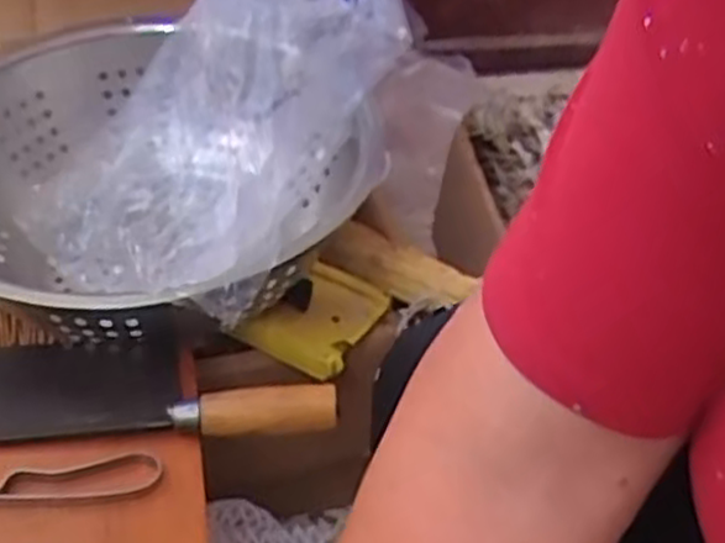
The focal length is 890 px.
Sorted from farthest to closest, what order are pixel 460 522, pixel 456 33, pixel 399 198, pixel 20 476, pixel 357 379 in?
pixel 456 33 → pixel 399 198 → pixel 357 379 → pixel 20 476 → pixel 460 522

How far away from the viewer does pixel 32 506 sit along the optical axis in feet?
1.63

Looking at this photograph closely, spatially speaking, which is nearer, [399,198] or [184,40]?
[184,40]

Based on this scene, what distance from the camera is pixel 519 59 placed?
1.62m

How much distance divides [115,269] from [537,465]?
514 mm

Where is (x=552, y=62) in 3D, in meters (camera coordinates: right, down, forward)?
(0.347, -0.382, 1.648)

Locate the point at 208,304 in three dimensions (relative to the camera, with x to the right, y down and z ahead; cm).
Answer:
(-9.6, 2.0, 54.9)

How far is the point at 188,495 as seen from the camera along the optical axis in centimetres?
52.2

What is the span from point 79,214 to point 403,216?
54.5 cm

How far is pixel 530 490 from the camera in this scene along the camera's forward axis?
27.9cm

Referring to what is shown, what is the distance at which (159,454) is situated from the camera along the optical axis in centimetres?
53.5

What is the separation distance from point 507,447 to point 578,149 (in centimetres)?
9.3

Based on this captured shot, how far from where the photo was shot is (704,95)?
0.23m

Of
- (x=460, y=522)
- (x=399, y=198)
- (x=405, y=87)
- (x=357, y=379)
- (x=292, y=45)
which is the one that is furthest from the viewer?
(x=399, y=198)

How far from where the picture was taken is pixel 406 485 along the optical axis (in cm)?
27.7

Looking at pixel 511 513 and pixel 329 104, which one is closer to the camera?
pixel 511 513

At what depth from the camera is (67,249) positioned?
2.437ft

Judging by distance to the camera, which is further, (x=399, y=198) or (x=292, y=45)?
(x=399, y=198)

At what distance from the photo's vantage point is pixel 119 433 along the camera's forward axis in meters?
0.54

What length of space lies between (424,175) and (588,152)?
0.97m

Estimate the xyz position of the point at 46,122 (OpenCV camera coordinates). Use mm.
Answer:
(-289, -136, 800)

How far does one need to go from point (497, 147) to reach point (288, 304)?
0.38 metres

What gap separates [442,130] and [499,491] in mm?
970
